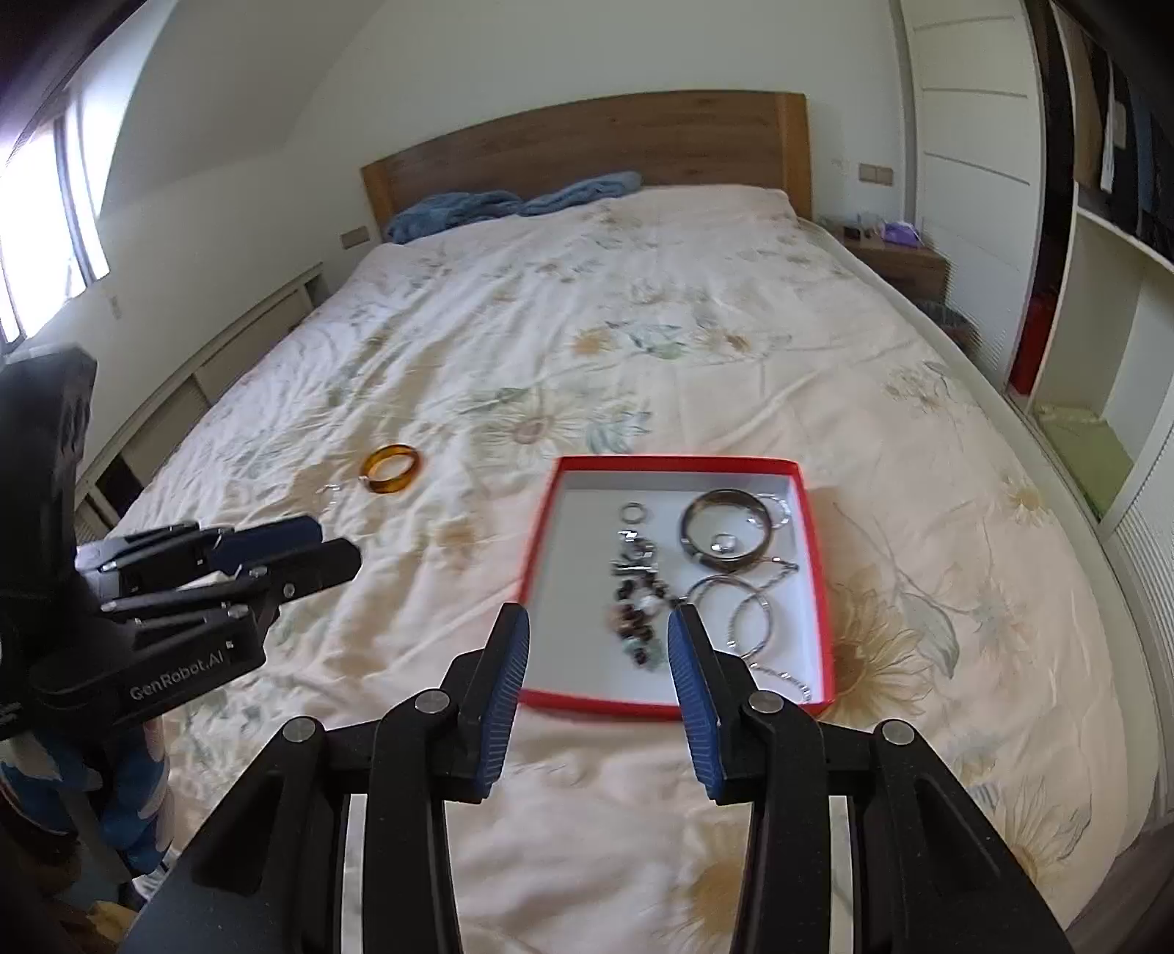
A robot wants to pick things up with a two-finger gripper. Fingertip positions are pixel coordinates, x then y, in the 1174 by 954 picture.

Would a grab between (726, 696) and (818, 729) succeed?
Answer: No

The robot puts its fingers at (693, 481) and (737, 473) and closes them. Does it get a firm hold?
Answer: No

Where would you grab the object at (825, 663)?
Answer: [[528, 520], [580, 530]]

